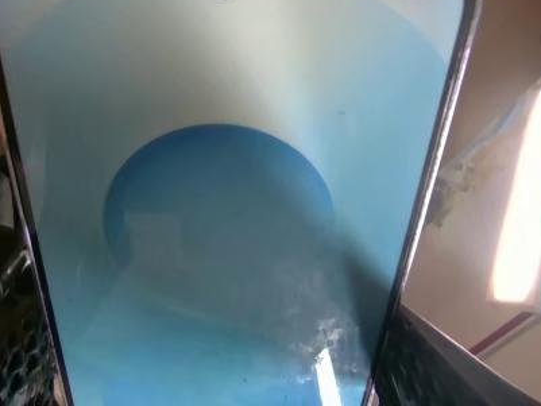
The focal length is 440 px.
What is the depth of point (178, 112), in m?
0.068
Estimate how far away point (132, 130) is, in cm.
7.0
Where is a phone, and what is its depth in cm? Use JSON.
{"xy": [225, 70], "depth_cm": 6.6}
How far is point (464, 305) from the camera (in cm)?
241.2
